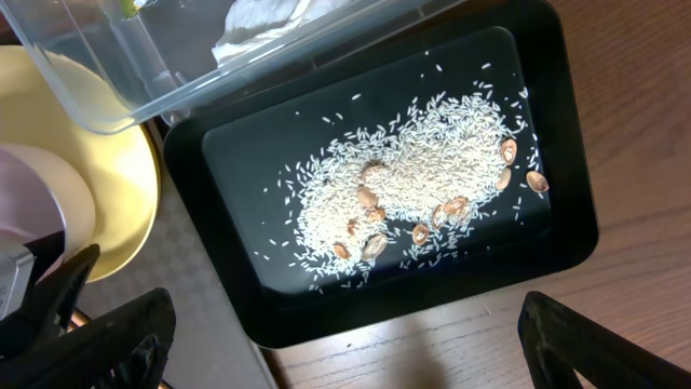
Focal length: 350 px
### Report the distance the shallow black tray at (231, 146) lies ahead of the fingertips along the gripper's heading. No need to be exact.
8 inches

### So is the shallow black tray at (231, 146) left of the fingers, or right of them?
left

